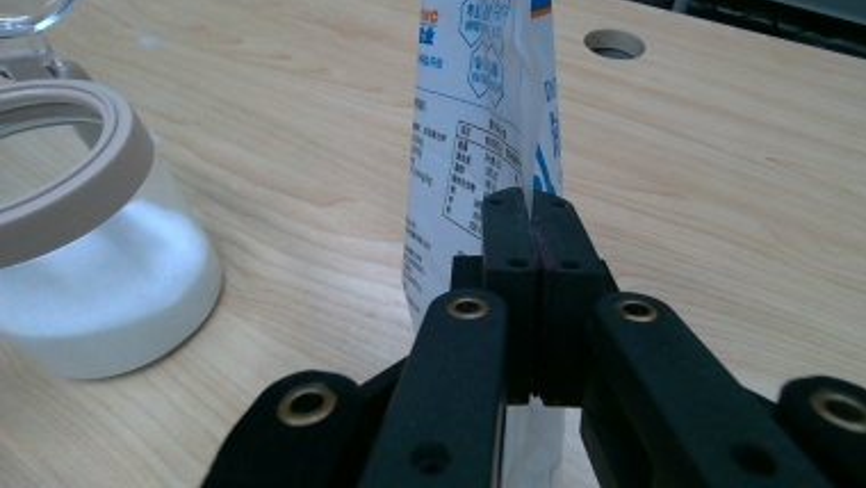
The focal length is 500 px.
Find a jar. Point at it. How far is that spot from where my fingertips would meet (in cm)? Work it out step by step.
Where the fingertips would meet: pixel (521, 243), depth ~ 11.2 cm
Jar: pixel (108, 261), depth ~ 16.7 cm
Ahead = object depth - fingertip depth = 16.7 - 11.2 = 5.5 cm
Right of the fingertips ~ -13.6 cm
Down from the fingertips ~ 0.9 cm
Distance = sqrt(ahead**2 + right**2 + down**2) = sqrt(5.5**2 + (-13.6)**2 + 0.9**2) = 14.7 cm
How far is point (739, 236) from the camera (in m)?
0.264
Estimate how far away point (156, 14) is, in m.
0.412
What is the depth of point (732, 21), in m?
1.454
